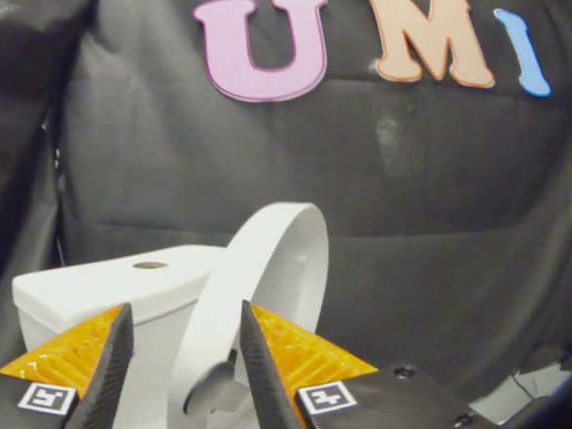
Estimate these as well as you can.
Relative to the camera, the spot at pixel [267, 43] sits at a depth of 0.623 metres.
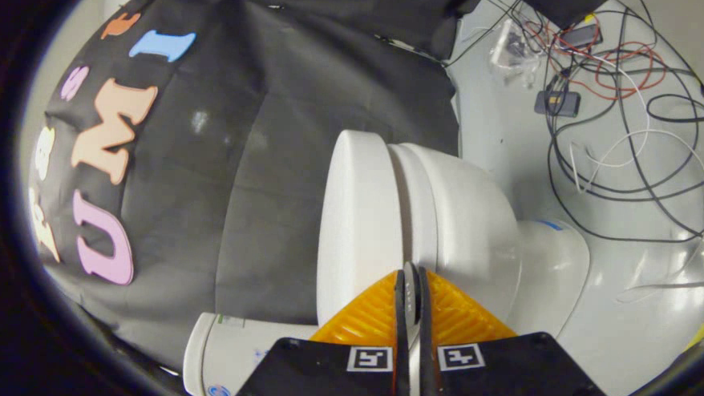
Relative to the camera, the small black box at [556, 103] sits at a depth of 0.368 metres.
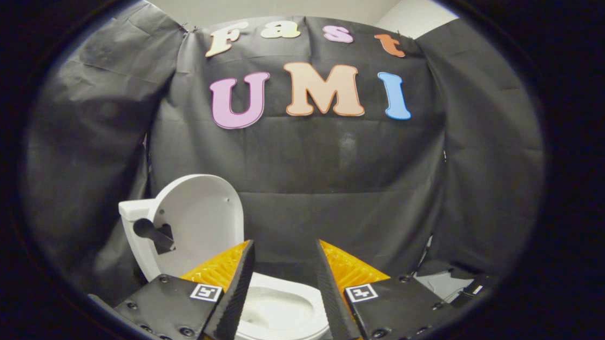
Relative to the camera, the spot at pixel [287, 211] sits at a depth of 0.749 metres.
